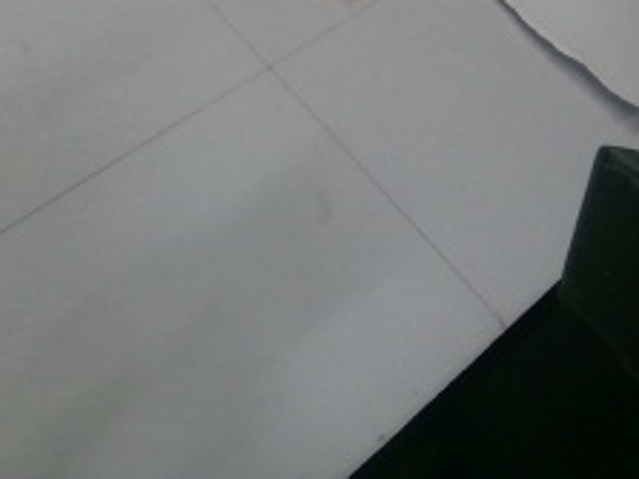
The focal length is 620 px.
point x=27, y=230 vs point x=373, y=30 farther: point x=373, y=30
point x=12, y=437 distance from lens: 14 centimetres
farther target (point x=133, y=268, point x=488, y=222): point x=488, y=222
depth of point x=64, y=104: 18 centimetres
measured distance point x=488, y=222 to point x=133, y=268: 11 centimetres
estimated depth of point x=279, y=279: 18 centimetres
